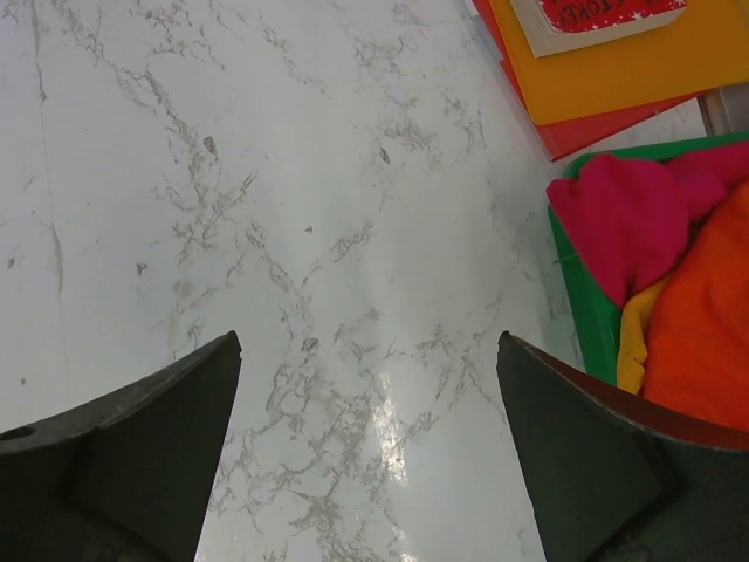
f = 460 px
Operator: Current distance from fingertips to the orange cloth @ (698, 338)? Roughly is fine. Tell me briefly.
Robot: About 22cm straight-line.
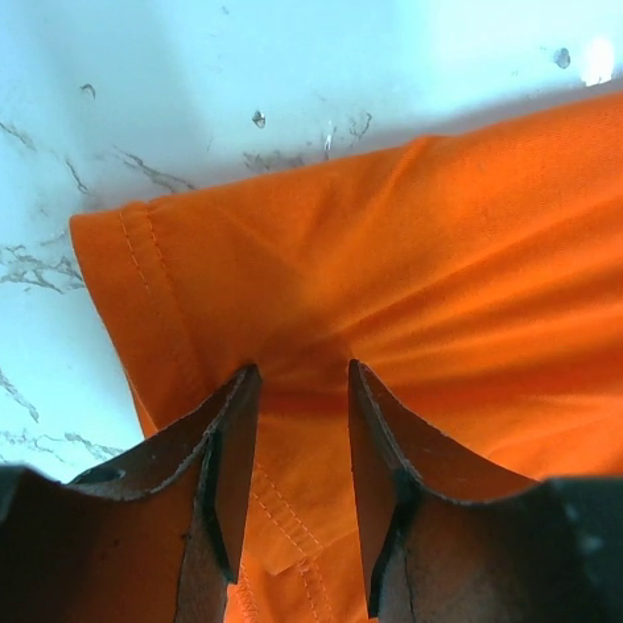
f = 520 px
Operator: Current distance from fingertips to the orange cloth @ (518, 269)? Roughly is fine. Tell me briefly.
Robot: About 7cm straight-line.
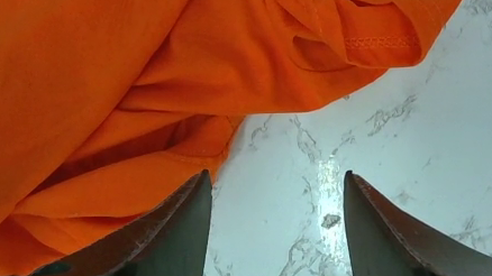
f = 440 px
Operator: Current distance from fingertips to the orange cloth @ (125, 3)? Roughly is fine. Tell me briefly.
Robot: About 18cm straight-line.
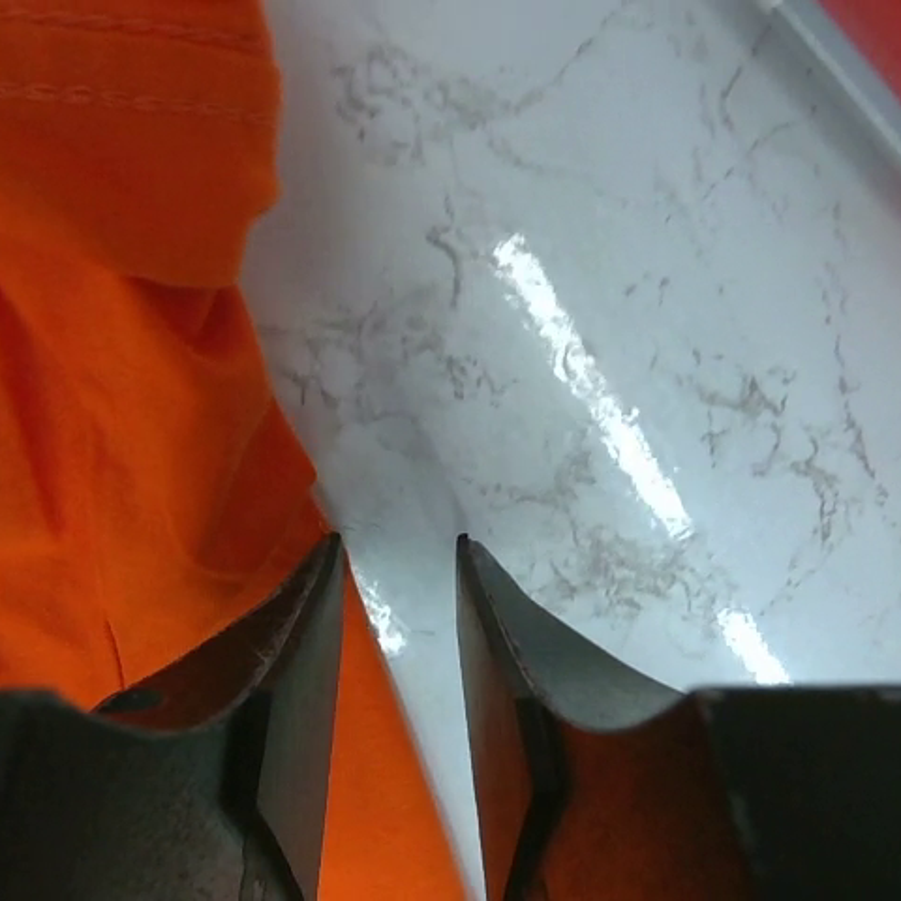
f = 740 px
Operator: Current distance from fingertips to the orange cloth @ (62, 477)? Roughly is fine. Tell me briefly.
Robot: About 7cm straight-line.
